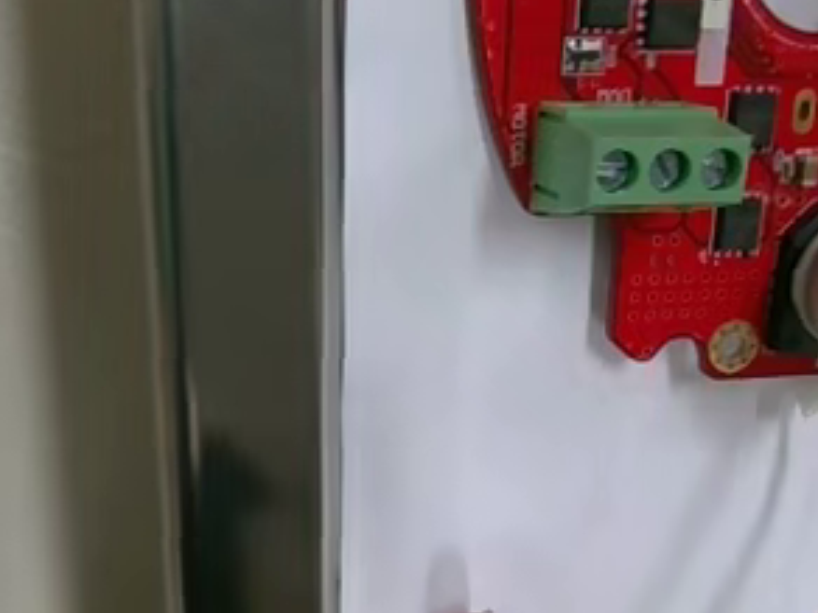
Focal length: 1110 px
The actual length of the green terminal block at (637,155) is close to 22 mm.
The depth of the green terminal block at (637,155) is 109 mm.
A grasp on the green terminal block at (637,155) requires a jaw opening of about 11 mm.
